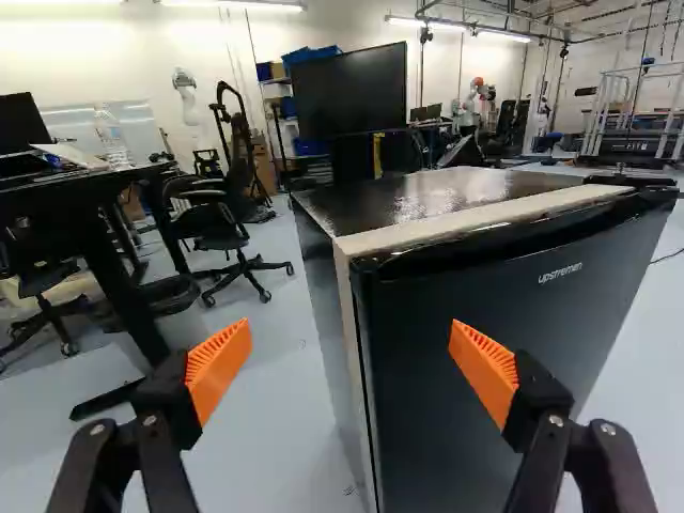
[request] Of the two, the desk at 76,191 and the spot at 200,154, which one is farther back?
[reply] The spot at 200,154
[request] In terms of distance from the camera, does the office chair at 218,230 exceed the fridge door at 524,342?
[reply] Yes
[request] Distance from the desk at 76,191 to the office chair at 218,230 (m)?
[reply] 0.85 meters
